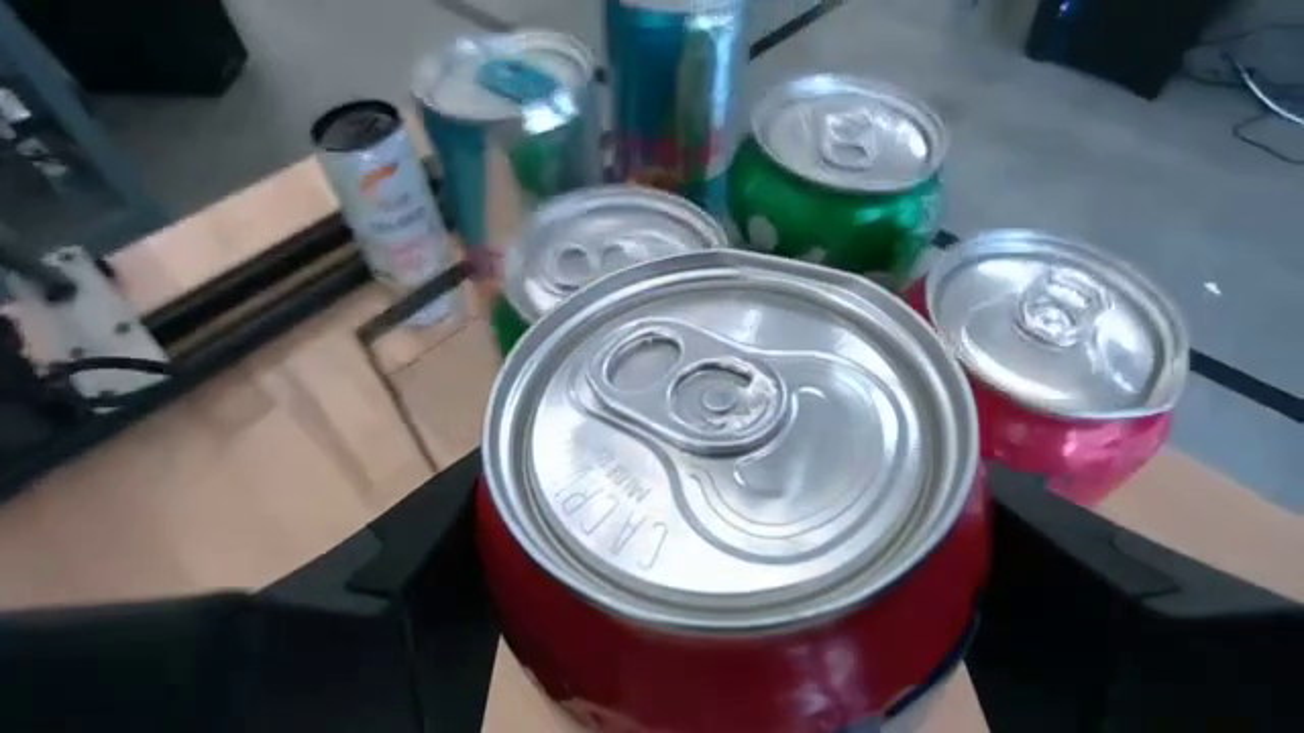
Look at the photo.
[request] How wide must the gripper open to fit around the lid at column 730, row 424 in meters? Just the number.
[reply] 0.058
